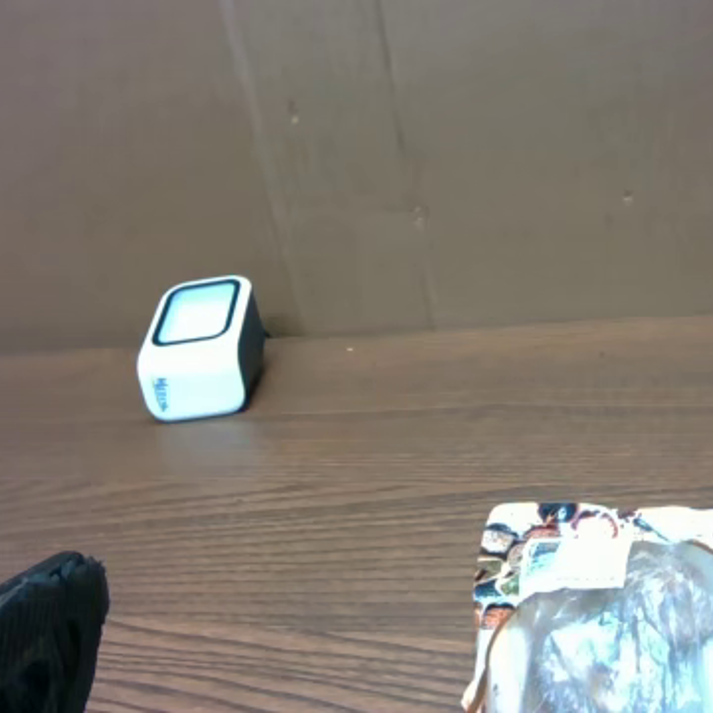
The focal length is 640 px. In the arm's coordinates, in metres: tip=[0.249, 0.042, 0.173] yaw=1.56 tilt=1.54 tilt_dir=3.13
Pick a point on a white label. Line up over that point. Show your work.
White label: pixel (569, 563)
Where the gripper would land: below the image
Error right in the image ≈ 0.037 m
Error up in the image ≈ 0.139 m
Image right, in the arm's axes = (cos(yaw), sin(yaw)) = (cos(1.56), sin(1.56)) = (0.011, 1.000)
Image up, in the arm's axes = (-sin(yaw), cos(yaw)) = (-1.000, 0.011)
Move = error right · image right + error up · image up = 0.037 · (0.011, 1.000) + 0.139 · (-1.000, 0.011) = (-0.139, 0.039) m
New position = tip + move = (0.249, 0.042) + (-0.139, 0.039) = (0.110, 0.081) m
Distance to move = √((-0.139)² + 0.039²) = 0.144 m
Lined up already (within 0.02 m)? 0.144 ≥ 0.02, so no
